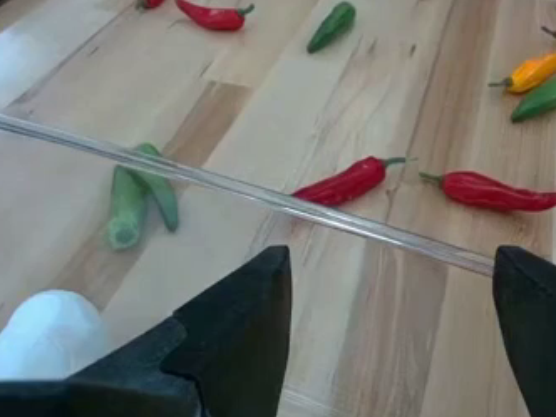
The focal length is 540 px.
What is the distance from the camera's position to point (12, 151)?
303 millimetres

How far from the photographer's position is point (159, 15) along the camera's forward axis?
0.394 meters

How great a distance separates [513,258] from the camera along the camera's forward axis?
9.5 cm

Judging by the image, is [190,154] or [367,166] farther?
[190,154]

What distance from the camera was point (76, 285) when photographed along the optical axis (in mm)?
242

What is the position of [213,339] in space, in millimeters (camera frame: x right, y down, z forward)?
(-8, 16, 71)

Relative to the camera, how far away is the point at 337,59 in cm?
34.4

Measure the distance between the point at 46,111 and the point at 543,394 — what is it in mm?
310

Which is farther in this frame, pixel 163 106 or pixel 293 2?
pixel 293 2

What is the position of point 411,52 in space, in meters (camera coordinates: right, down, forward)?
(0.088, -0.103, 0.346)

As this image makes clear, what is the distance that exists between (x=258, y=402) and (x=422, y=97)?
0.262 metres

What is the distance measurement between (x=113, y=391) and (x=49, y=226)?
0.239 m

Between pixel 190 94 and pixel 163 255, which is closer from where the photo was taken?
pixel 163 255

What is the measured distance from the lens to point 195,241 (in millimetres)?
253

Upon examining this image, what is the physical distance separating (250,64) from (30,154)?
0.136m

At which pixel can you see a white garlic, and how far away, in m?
(37, 334), 0.162 m

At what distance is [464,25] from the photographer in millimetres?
365

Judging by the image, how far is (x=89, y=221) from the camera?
26.5cm
